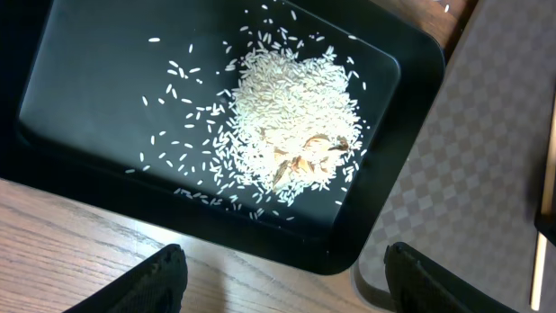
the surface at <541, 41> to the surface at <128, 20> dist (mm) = 335
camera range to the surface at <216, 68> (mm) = 213
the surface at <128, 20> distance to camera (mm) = 199
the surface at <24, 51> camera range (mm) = 189
